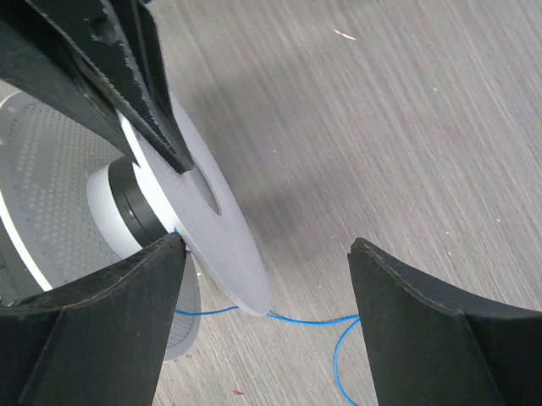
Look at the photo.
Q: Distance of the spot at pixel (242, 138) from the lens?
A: 13.5 inches
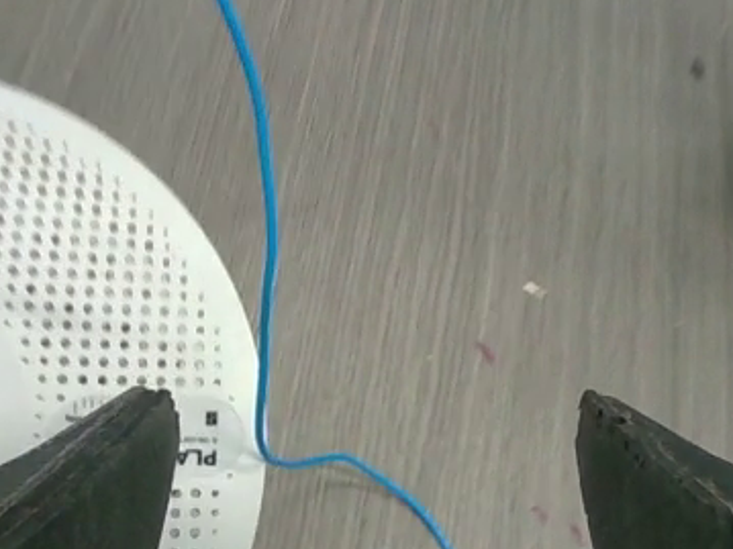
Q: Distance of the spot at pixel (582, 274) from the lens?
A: 12.7 inches
